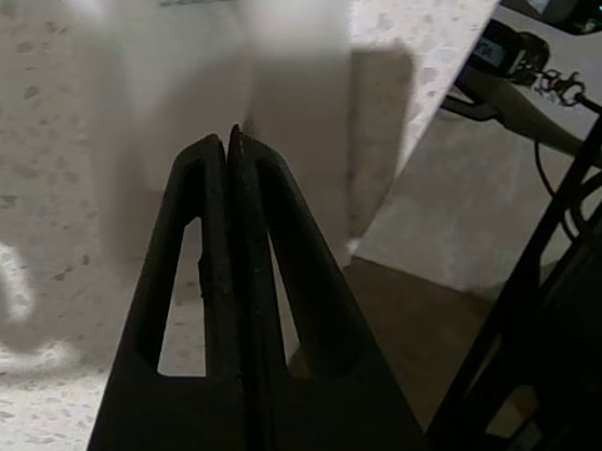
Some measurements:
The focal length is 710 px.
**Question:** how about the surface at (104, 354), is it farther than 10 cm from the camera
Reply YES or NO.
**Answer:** YES

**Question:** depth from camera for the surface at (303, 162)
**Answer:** 19.3 cm

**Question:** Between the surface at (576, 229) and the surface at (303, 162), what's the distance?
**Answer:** 18.3 cm

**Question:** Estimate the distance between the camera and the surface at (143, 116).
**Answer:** 17.8 cm

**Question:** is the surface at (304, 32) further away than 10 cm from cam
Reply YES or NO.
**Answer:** YES

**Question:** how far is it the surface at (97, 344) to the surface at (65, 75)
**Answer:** 8.6 cm

